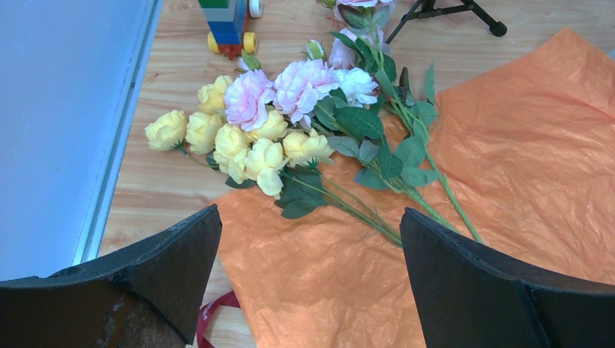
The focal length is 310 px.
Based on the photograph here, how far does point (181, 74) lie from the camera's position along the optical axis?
42.8 cm

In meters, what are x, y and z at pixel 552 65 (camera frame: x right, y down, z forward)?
(0.317, -0.147, 0.408)

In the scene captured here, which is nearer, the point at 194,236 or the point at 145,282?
the point at 145,282

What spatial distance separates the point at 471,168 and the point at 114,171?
46.7 cm

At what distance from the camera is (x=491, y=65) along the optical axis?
0.421 metres

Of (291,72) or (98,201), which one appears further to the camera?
(98,201)

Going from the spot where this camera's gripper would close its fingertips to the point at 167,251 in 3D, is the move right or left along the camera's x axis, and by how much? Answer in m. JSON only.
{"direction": "left", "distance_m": 0.042}

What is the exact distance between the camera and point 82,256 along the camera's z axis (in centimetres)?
39.4

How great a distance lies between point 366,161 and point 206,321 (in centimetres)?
23.6

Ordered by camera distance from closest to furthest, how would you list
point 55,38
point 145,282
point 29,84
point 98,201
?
point 145,282 → point 29,84 → point 55,38 → point 98,201

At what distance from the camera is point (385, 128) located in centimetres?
39.5

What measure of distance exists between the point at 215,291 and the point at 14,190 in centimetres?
22.9

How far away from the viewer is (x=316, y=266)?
34.3 centimetres

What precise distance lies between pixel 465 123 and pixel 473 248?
0.343 metres

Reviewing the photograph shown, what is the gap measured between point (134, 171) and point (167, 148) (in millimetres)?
57

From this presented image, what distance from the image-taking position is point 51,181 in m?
0.361

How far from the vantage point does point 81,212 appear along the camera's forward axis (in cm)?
40.6

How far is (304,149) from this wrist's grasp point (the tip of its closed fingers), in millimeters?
175

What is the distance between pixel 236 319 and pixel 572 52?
1.717 ft

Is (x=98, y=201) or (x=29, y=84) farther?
(x=98, y=201)

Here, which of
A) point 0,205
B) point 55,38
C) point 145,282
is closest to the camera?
point 145,282

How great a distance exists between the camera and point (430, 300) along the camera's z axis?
0.368ft

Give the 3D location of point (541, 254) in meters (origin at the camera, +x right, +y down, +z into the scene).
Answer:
(0.249, 0.085, 0.337)

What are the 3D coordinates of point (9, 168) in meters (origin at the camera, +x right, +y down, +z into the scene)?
(-0.305, -0.009, 0.311)

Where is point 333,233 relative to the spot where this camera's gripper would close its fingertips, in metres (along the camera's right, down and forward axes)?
(0.024, 0.046, 0.206)

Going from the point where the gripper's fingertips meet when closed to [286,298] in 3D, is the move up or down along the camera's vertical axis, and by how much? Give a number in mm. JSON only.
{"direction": "down", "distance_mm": 110}

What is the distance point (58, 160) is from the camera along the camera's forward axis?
369 mm
